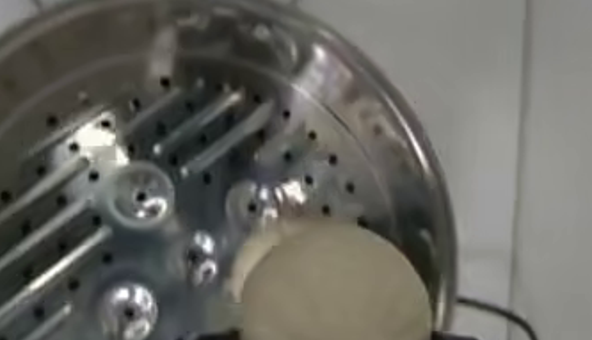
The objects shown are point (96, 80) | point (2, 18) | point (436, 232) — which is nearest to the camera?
point (436, 232)

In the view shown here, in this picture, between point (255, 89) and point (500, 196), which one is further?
point (500, 196)

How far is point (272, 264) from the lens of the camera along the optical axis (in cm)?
23.3

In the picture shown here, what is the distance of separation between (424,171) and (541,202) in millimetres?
309

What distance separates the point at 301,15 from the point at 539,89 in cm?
39.4

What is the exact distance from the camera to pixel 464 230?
0.578 m

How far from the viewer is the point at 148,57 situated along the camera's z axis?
38.5 centimetres

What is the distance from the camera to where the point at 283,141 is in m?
0.392

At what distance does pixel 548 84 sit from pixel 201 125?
429 millimetres

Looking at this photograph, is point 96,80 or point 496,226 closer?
point 96,80

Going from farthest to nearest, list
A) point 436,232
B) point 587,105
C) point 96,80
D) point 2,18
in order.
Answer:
point 587,105
point 2,18
point 96,80
point 436,232

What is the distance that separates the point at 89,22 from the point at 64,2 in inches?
0.71

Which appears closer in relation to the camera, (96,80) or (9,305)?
(9,305)

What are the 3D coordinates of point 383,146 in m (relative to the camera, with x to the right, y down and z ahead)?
(0.054, -0.014, 0.359)

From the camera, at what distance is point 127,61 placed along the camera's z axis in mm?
383

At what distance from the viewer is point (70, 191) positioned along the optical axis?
36.4 centimetres

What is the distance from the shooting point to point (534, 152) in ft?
2.018

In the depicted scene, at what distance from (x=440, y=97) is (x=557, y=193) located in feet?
0.513

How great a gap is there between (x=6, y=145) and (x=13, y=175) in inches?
0.73

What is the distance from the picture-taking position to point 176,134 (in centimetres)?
38.5

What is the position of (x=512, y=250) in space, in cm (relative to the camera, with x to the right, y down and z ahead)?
(22.0, 8.1, 58.3)

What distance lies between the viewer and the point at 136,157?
378 millimetres

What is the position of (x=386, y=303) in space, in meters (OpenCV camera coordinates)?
(0.035, 0.052, 0.224)
